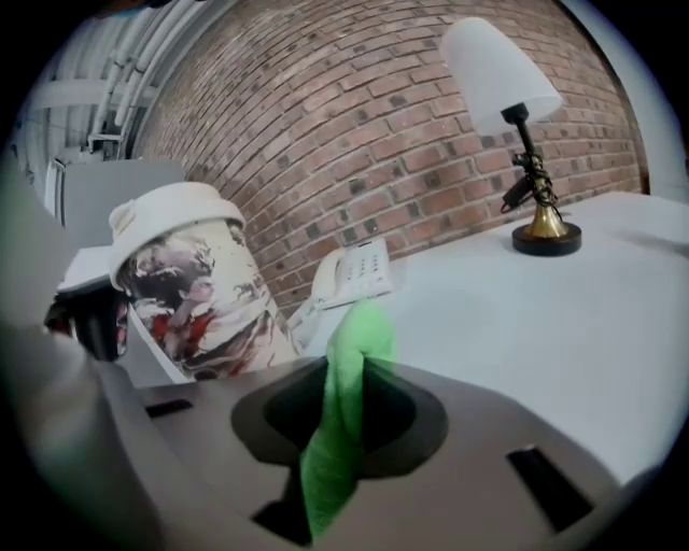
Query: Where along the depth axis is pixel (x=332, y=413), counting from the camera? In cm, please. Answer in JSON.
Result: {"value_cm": 9.2}
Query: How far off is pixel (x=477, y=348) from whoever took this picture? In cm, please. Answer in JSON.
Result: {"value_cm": 11.9}
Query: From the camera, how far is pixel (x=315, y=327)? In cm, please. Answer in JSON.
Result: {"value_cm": 28.2}
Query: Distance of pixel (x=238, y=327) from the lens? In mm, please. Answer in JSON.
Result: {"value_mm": 69}
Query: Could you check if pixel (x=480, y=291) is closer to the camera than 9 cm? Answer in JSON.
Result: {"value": false}
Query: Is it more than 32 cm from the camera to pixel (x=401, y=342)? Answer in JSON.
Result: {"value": false}
